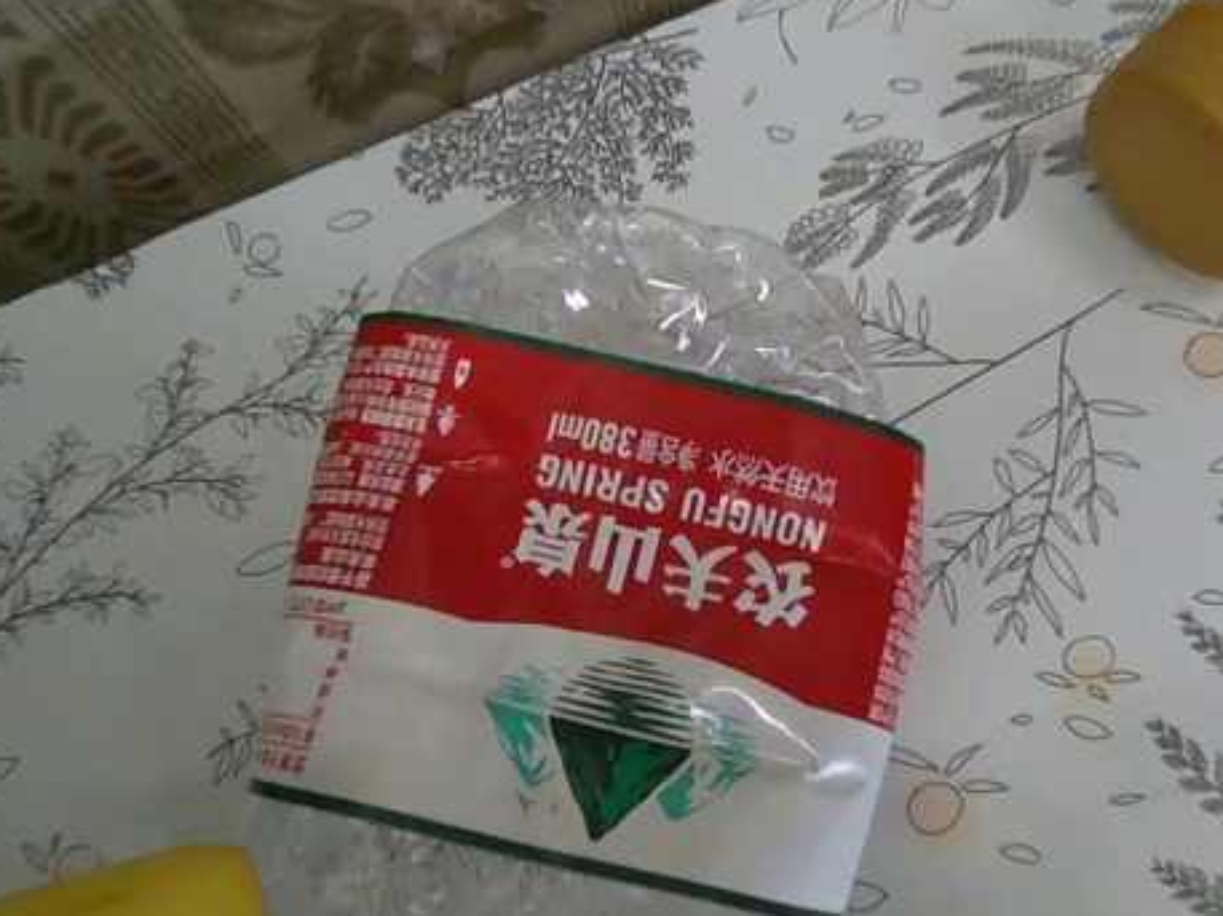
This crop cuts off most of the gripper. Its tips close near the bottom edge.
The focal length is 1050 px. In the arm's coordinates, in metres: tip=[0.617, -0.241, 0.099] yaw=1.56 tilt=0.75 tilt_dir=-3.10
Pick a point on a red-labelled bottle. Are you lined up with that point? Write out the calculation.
Red-labelled bottle: at (600, 665)
Where the gripper would land if it went straight down: (774, 870)
Offset right in the picture ≈ -0.020 m
Offset up in the picture ≈ 0.024 m
Picture right, in the arm's axes = (cos(yaw), sin(yaw)) = (cos(1.56), sin(1.56)) = (0.011, 1.000)
Picture up, in the arm's axes = (-sin(yaw), cos(yaw)) = (-1.000, 0.011)
Move = offset right × picture right + offset up × picture up = -0.020 × (0.011, 1.000) + 0.024 × (-1.000, 0.011) = (-0.024, -0.020) m
Target = tip + move = (0.617, -0.241) + (-0.024, -0.020) = (0.593, -0.261) m
Length of the move = √((-0.024)² + (-0.020)²) = 0.031 m
Lined up (within 0.02 m)? 0.031 ≥ 0.02, so no
